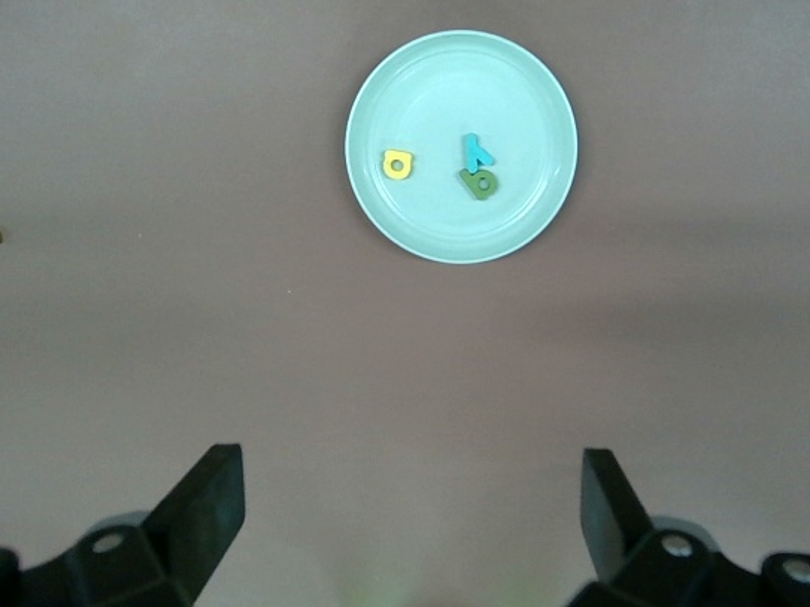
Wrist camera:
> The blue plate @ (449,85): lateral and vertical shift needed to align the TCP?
0.9 centimetres to the right; 16.3 centimetres up.
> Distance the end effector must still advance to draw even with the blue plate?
35.6 centimetres.
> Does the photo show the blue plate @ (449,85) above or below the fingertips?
Above.
